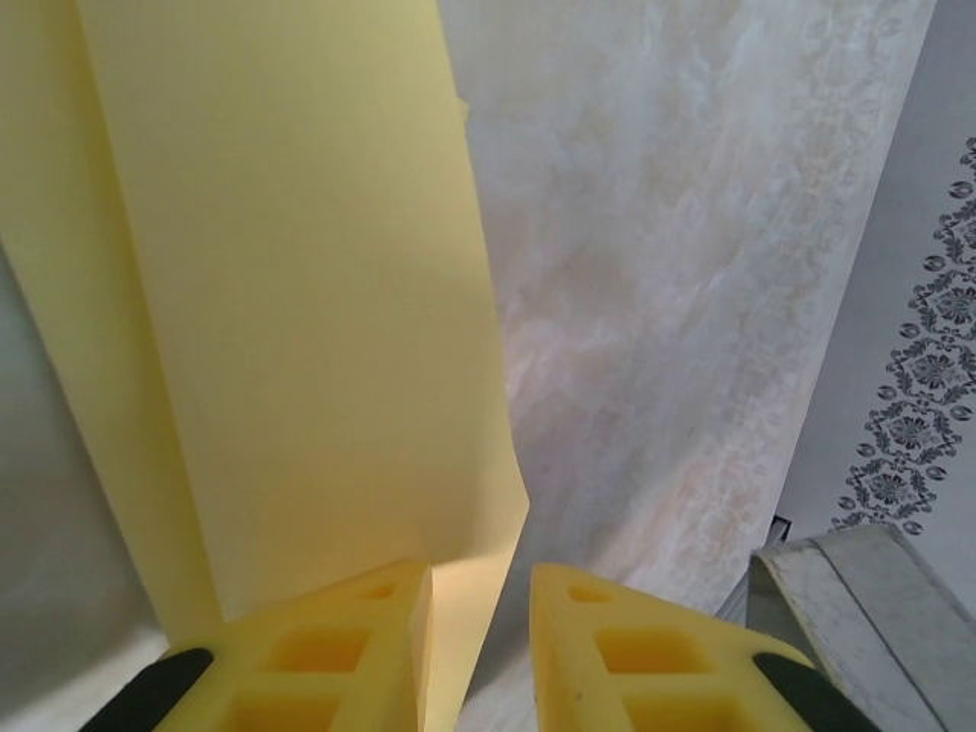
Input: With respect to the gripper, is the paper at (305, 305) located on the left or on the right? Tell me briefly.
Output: The paper at (305, 305)? left.
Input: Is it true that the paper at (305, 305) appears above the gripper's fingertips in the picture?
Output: Yes.
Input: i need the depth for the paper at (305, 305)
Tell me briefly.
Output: It's 8.8 cm away.
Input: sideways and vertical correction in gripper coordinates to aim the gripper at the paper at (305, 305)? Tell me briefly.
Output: Shift 2.6 cm to the left and 4.2 cm up.
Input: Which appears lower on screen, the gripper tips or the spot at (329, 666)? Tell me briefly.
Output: In the shot, the spot at (329, 666) appears lower than the gripper tips.
